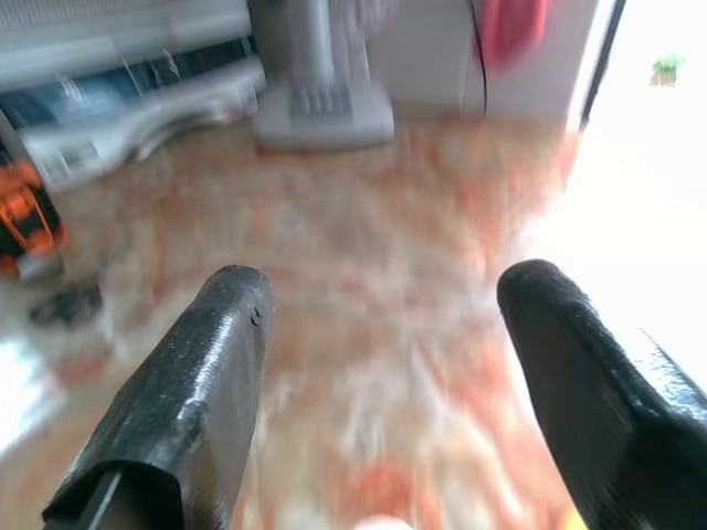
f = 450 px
Question: whats closer to the camera the spot at pixel (24, 130) or the spot at pixel (152, 387)
Answer: the spot at pixel (152, 387)

Question: How much is the distance from the spot at pixel (177, 292) to the spot at pixel (462, 351)? A rough figure will do.
Answer: approx. 28 cm

Question: i need the depth for the spot at pixel (42, 403)
A rough figure will do.
Answer: approx. 34 cm

Question: From this vantage point, how far off is the spot at pixel (188, 175)? A rough figure will do.
Answer: approx. 63 cm

Question: Tell me which of the spot at pixel (462, 351) and the spot at pixel (177, 292) sits nearer to the lens.
Answer: the spot at pixel (462, 351)

Question: Let me know the depth of the spot at pixel (508, 233). A rough figure will do.
Answer: approx. 52 cm

